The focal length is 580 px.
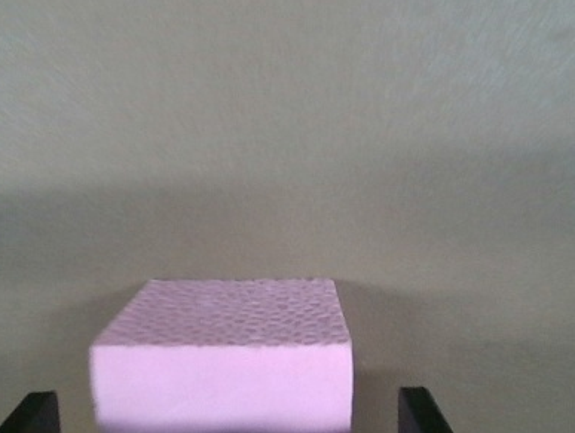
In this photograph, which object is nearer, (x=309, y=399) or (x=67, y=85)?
(x=309, y=399)

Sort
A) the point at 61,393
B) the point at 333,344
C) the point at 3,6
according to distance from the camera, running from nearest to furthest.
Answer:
the point at 333,344
the point at 3,6
the point at 61,393

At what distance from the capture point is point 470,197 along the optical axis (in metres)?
0.18

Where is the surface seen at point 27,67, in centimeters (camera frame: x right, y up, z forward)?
(-8.2, 4.7, 17.6)

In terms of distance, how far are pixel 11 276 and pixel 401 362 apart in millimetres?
131

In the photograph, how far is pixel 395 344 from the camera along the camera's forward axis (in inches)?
7.46

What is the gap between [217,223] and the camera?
0.603 feet

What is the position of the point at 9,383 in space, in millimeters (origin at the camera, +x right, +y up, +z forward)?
(-94, -56, 193)

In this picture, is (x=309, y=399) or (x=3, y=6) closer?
(x=309, y=399)

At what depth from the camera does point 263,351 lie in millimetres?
126

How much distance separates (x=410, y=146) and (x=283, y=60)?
0.157 feet

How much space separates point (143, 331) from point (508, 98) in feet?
0.42

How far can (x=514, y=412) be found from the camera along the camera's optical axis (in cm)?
19.3

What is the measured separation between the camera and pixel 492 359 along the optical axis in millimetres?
190

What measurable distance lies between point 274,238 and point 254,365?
63 millimetres

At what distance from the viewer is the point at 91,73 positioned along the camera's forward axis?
0.18 metres

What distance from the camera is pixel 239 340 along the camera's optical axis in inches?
5.13

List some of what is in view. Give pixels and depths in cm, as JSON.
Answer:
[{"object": "bumpy purple cube", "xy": [222, 408], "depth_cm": 12.8}]
